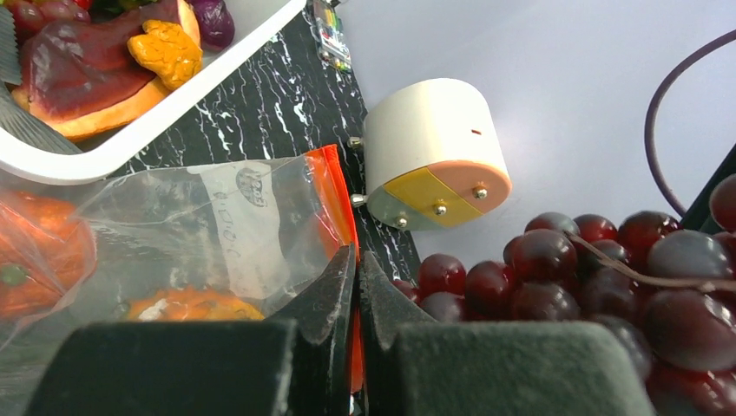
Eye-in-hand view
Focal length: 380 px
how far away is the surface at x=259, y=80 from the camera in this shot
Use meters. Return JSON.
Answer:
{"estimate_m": 0.582}
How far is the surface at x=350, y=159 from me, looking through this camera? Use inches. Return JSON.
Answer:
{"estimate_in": 28.4}
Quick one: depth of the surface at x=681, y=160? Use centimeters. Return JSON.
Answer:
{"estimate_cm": 59.8}
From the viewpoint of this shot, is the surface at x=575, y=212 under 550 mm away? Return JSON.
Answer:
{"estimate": false}
